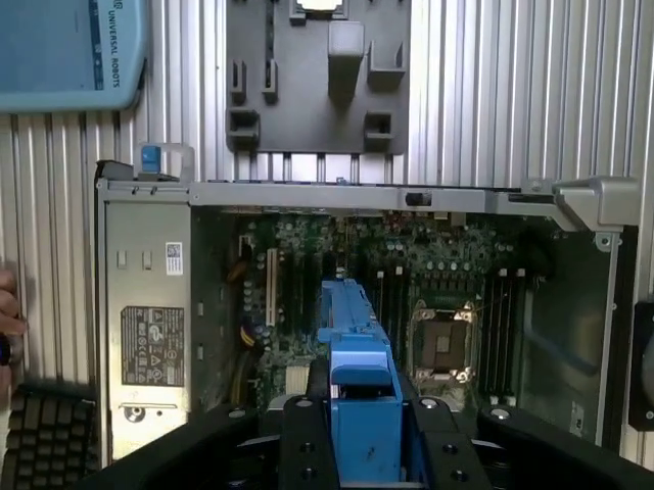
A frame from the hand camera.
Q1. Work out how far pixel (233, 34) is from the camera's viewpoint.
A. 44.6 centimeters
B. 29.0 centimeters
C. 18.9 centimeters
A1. A.

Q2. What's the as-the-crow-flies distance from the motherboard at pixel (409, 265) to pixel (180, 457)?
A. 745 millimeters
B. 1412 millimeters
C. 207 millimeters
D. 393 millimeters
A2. D.

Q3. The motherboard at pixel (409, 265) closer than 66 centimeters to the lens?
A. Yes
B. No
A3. A.

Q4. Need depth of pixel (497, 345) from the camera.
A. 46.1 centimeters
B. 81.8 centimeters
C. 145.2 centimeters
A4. A.

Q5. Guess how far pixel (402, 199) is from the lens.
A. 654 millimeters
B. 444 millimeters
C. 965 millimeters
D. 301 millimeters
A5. D.

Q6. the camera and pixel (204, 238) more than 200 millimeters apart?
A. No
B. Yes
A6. B.

